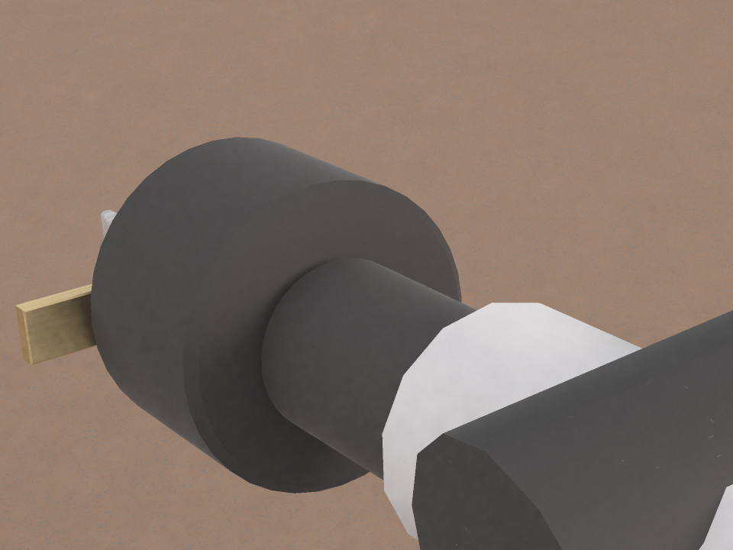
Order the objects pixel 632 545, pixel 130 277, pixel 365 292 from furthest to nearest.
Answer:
pixel 130 277, pixel 365 292, pixel 632 545

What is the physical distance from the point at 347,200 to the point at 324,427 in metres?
0.061

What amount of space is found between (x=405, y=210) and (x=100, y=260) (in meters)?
0.085

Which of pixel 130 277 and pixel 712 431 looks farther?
pixel 130 277

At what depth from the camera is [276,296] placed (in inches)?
19.31

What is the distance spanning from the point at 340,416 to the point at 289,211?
57 mm

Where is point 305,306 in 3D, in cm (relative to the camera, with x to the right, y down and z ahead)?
(-1.5, 0.8, 48.0)

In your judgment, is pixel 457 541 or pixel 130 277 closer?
pixel 457 541

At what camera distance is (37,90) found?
2.904 metres

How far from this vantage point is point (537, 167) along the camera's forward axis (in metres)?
2.649

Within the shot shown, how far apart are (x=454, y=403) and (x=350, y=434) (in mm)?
51

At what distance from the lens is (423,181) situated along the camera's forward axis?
2641mm

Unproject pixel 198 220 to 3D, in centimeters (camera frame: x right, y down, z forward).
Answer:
(-4.3, -1.4, 49.7)

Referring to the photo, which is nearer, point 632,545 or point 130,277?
point 632,545

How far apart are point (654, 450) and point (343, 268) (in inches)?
5.82

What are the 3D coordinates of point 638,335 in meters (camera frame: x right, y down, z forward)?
(0.327, 0.073, 2.346)

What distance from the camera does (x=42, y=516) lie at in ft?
7.103

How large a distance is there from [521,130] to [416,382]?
232.1 cm

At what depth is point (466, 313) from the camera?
0.454 meters

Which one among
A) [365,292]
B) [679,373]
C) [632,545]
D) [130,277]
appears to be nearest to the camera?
[632,545]

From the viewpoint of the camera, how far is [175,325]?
1.596 ft

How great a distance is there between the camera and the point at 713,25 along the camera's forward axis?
9.577 feet

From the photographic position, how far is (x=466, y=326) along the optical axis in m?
0.430
